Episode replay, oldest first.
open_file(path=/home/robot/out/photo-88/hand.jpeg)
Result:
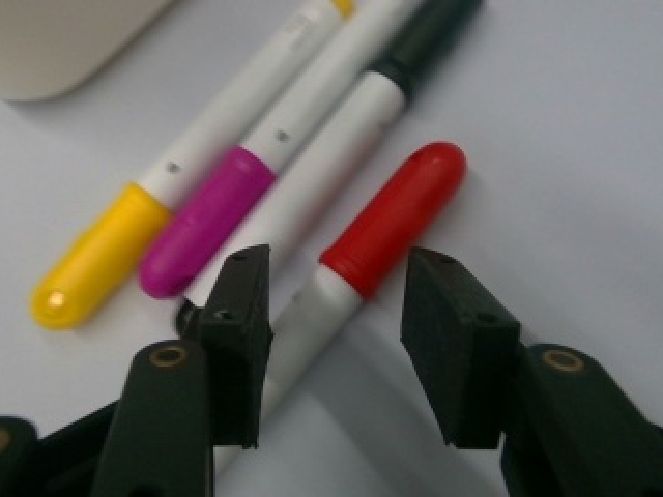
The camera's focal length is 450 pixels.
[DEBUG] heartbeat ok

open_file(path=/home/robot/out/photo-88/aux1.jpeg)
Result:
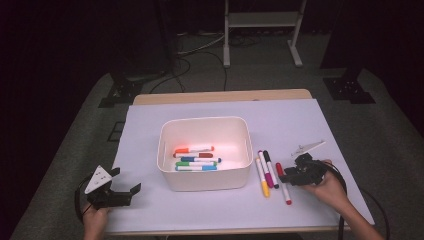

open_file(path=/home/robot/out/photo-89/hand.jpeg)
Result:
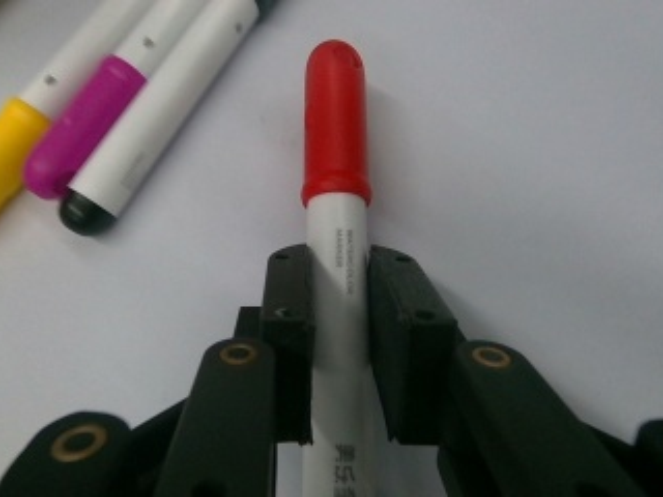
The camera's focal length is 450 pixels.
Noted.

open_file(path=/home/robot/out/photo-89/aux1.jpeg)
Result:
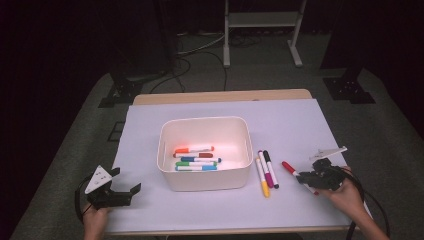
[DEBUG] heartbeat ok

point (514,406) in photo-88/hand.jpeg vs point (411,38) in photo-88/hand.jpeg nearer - point (514,406) in photo-88/hand.jpeg
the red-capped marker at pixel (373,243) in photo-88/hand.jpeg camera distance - 4.6 in
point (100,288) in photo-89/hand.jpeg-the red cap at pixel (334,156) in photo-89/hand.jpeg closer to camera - the red cap at pixel (334,156) in photo-89/hand.jpeg
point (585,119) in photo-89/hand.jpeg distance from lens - 5.4 in
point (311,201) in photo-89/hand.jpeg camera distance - 4.0 in
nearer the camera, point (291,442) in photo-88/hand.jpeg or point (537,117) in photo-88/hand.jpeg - point (291,442) in photo-88/hand.jpeg
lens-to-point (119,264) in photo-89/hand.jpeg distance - 5.0 in
